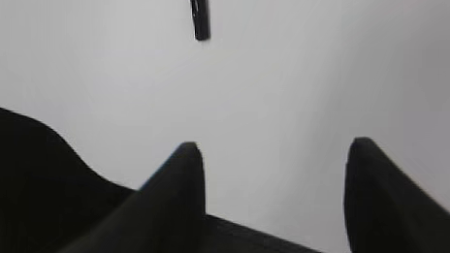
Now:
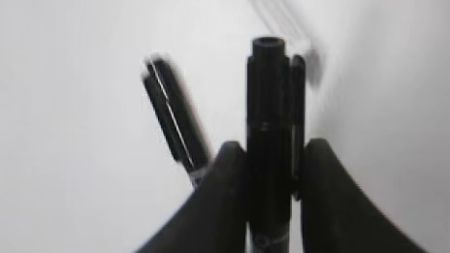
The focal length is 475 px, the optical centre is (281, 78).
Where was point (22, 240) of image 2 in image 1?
out of view
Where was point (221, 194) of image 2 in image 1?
on the gripper
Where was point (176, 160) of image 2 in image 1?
out of view
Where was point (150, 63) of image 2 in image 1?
out of view
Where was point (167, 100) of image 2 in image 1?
out of view
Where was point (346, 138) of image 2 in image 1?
out of view
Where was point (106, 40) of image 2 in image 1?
out of view
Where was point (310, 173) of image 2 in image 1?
on the gripper
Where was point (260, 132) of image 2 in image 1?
moved
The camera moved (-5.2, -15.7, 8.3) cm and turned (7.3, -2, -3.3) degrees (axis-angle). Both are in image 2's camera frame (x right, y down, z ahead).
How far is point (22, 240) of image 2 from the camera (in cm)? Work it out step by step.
Match in image 1: out of view, so can't triangulate
Depth by eye ≈ 20.9 cm
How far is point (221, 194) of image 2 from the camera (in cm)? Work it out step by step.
Match in image 1: it moves with the camera, so can't triangulate
Depth by eye ≈ 9.1 cm
